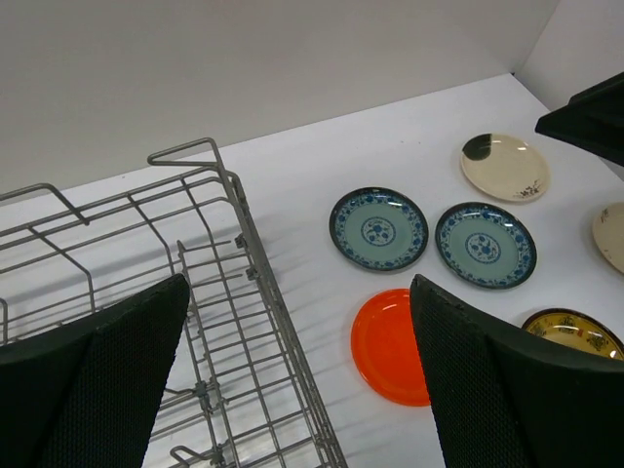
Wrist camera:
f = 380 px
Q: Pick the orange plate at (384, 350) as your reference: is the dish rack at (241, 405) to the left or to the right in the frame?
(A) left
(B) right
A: (A) left
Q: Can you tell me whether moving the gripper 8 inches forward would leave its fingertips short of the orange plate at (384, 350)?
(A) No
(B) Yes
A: (A) No
